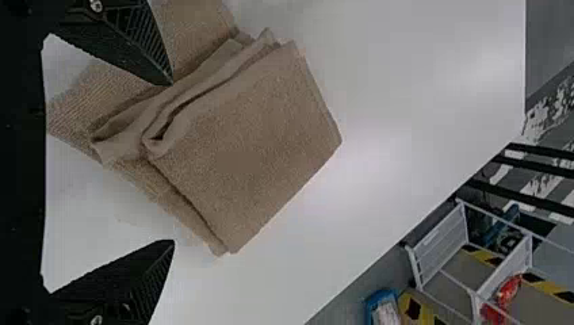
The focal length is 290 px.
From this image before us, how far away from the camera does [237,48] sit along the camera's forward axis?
26.5 cm

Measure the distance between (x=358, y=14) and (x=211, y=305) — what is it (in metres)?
0.39

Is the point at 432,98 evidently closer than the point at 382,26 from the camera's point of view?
No

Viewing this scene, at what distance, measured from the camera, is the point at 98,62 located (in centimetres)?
24.0

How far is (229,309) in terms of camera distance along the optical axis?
0.37 metres

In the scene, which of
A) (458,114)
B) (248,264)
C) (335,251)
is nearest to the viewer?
(248,264)

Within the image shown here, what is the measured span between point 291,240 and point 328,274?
0.10 meters

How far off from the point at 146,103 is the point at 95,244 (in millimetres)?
146

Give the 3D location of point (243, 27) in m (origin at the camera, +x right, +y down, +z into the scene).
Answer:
(-0.048, -0.133, 0.293)

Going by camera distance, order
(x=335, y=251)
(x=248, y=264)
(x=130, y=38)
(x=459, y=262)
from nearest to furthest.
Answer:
1. (x=130, y=38)
2. (x=248, y=264)
3. (x=335, y=251)
4. (x=459, y=262)

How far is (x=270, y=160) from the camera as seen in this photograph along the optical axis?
0.30m

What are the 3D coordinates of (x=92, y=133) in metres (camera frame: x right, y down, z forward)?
(-0.153, -0.021, 0.225)

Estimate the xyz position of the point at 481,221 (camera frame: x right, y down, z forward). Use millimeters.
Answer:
(1513, 480, 2324)

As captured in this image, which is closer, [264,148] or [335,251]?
[264,148]

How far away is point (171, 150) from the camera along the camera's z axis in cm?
25.0

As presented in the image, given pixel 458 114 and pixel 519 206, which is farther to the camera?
pixel 519 206

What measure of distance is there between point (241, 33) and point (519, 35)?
1.798 ft

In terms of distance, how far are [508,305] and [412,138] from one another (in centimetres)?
193.1

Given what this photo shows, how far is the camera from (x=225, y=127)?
0.885 feet

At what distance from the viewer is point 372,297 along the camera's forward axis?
6.020 feet

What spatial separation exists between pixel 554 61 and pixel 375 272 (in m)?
2.28

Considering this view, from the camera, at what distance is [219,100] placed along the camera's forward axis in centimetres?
25.9

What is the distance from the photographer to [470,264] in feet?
6.69
